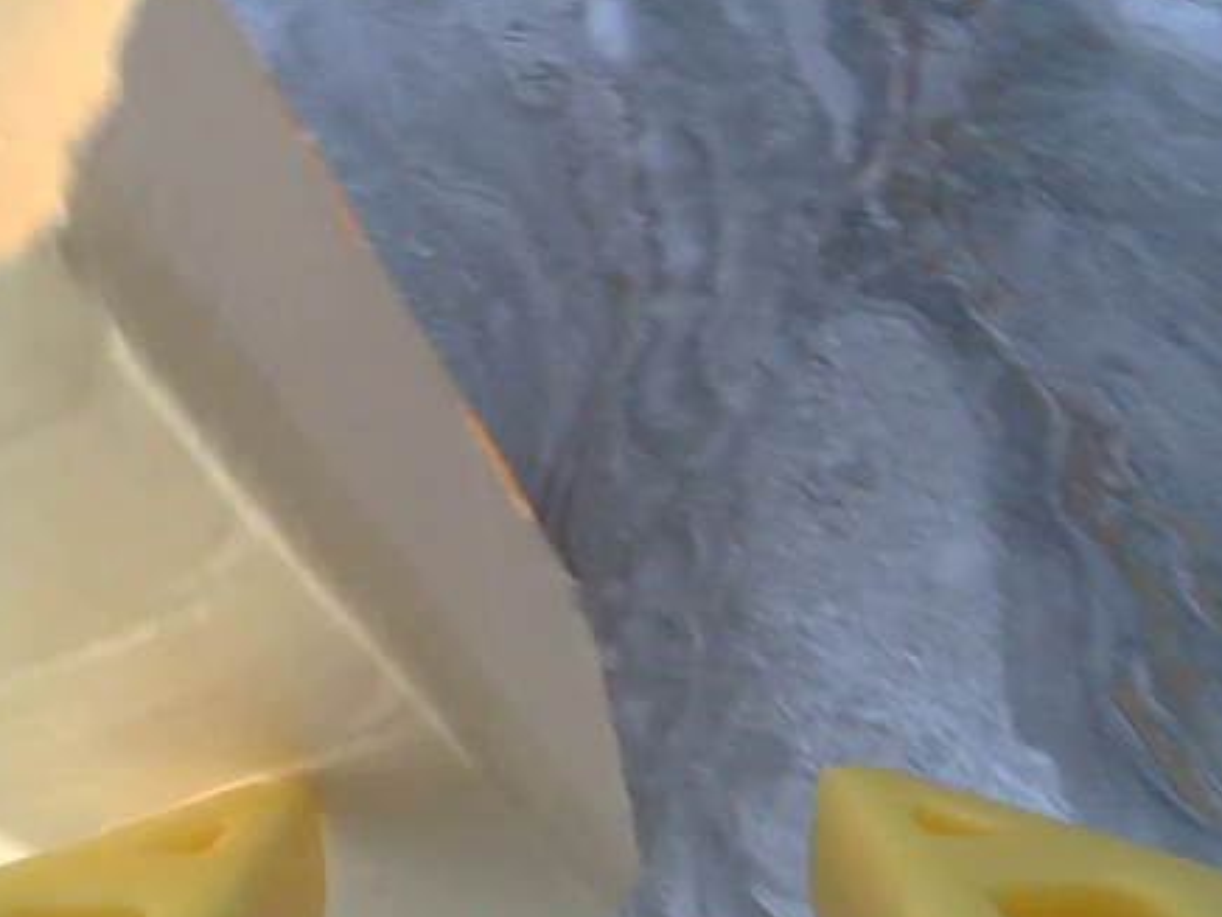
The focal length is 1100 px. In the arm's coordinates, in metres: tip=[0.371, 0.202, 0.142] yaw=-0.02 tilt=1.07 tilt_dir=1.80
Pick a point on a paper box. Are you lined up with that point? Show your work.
Paper box: pixel (96, 508)
Going straight down, the gripper lands at: (581, 832)
Gap right in the picture ≈ -0.008 m
Gap up in the picture ≈ 0.010 m
Picture right, in the arm's axes = (cos(yaw), sin(yaw)) = (cos(-0.02), sin(-0.02)) = (1.000, -0.020)
Picture up, in the arm's axes = (-sin(yaw), cos(yaw)) = (0.020, 1.000)
Move = gap right × picture right + gap up × picture up = -0.008 × (1.000, -0.020) + 0.010 × (0.020, 1.000) = (-0.008, 0.010) m
New position = tip + move = (0.371, 0.202) + (-0.008, 0.010) = (0.363, 0.212) m
Distance to move = √((-0.008)² + 0.010²) = 0.013 m
Lined up (within 0.02 m)? 0.013 < 0.02, so yes
